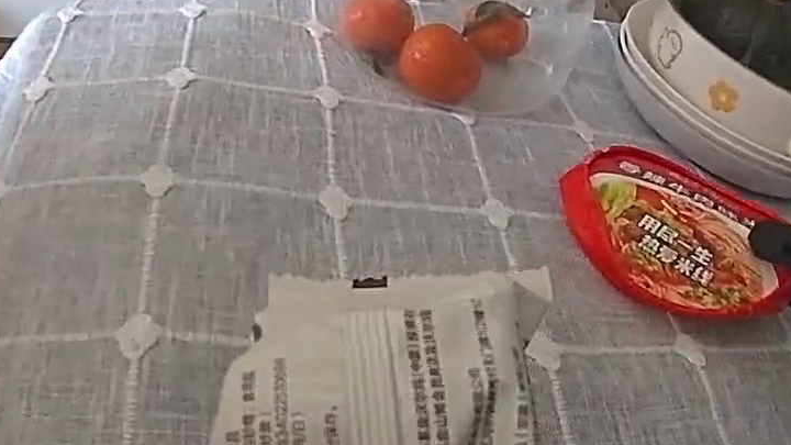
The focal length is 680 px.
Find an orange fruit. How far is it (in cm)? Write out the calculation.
Pixel: (436, 66)
Edges: (405, 41), (475, 88)
Span in the image = √((475 - 405)² + (88 - 41)²) = 84 px
Actual span ≈ 4.3 cm
Distance = focal length · actual span / span in the image = 680 · 4.3 / 84 = 34.8 cm
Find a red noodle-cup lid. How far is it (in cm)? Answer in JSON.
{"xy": [668, 234], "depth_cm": 27.1}
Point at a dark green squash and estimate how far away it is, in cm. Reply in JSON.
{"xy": [759, 15], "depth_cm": 30.6}
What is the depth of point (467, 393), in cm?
12.1
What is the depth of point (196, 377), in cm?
19.7
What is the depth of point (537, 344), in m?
0.240
